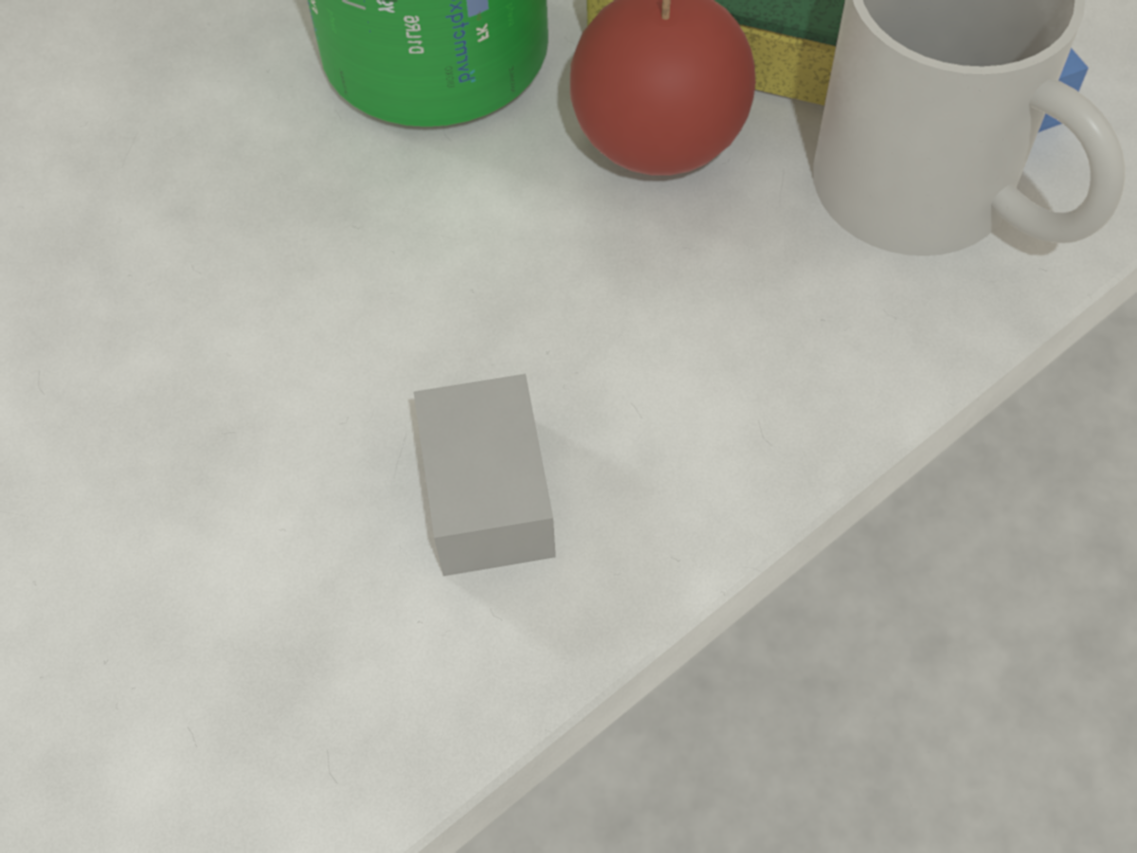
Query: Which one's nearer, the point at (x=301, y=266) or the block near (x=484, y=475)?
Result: The nearer one is the block near (x=484, y=475).
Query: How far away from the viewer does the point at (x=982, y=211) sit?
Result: It's 469 millimeters away.
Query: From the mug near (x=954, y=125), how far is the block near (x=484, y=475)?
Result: That's roughly 179 millimeters.
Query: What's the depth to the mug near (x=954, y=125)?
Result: 428 millimeters or so.
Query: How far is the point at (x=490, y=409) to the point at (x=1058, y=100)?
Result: Best guess: 194 millimeters.
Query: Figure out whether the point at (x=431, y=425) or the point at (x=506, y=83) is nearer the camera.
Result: The point at (x=431, y=425) is nearer the lens.
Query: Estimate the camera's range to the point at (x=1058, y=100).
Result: Depth: 418 millimeters.
